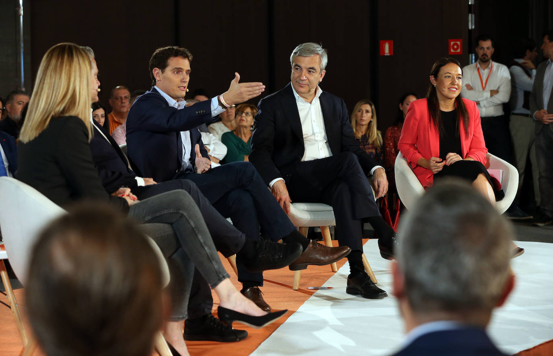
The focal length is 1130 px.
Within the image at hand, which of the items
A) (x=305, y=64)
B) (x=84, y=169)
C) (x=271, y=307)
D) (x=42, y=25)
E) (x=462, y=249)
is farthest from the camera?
(x=42, y=25)

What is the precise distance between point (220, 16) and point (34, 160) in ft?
33.6

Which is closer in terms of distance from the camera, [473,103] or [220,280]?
[220,280]

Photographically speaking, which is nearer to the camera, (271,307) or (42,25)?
(271,307)

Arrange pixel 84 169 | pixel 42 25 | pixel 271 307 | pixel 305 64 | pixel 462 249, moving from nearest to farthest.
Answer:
pixel 462 249, pixel 84 169, pixel 271 307, pixel 305 64, pixel 42 25

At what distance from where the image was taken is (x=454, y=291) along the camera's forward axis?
139 centimetres

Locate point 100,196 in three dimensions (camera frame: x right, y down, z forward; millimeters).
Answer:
(-580, 60, 3719)

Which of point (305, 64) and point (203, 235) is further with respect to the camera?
point (305, 64)

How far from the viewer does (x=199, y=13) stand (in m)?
13.7

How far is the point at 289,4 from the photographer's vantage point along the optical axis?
44.8ft

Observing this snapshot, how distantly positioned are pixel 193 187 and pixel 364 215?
5.63ft

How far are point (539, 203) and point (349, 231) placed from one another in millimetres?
7034

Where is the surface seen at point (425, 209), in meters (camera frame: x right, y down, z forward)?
(0.19, 0.04, 1.44)

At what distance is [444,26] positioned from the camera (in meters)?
13.4

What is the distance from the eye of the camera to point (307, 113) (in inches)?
263

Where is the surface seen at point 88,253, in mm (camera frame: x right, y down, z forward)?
(-213, 85, 1275)

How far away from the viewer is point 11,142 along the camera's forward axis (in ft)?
25.3

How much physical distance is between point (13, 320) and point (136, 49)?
860 cm

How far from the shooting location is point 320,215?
6.13 metres

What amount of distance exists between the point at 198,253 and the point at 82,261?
2.51 m

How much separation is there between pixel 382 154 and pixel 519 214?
168 cm

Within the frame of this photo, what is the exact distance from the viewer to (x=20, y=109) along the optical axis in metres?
9.41

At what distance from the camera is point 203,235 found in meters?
3.78
